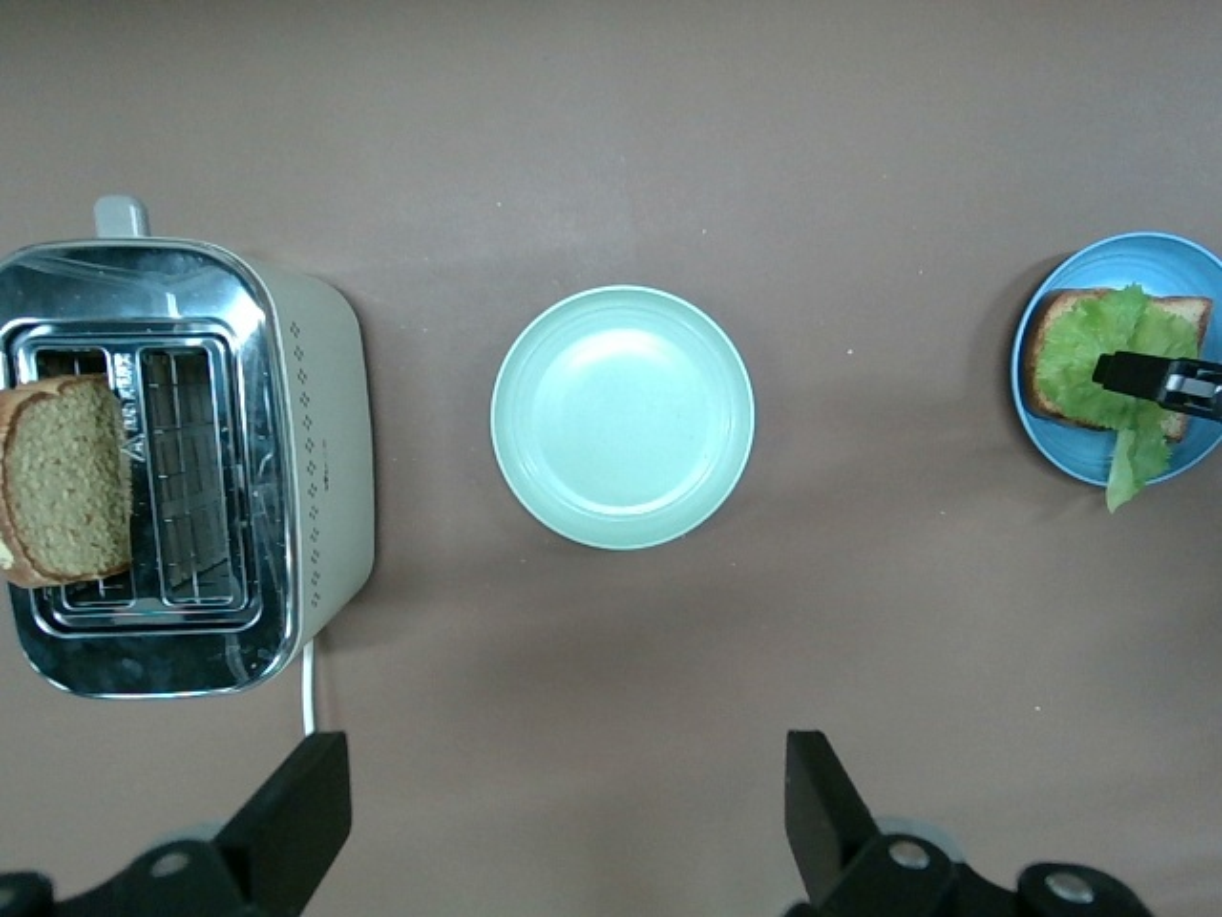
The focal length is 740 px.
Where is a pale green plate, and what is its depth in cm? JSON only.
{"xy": [623, 417], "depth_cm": 57.6}
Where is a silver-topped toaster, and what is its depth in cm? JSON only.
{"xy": [287, 459], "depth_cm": 40.1}
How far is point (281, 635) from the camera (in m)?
0.41
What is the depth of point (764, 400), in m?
0.59
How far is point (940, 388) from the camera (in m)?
0.59
